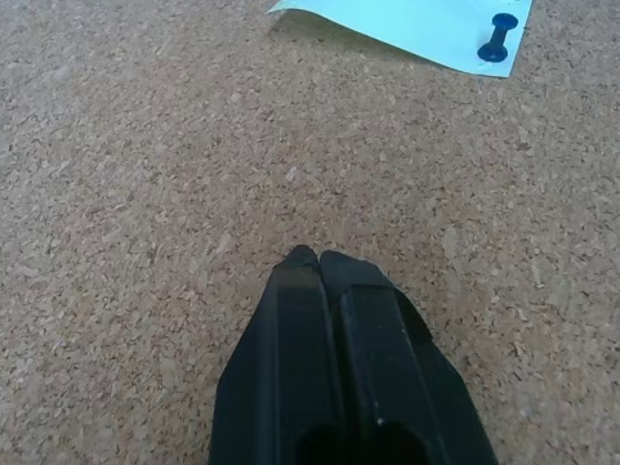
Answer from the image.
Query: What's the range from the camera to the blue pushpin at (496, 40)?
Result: 6 in.
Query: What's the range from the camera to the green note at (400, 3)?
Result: 7 in.
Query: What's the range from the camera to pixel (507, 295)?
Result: 4 in.
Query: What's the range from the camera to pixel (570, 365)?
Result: 4 in.
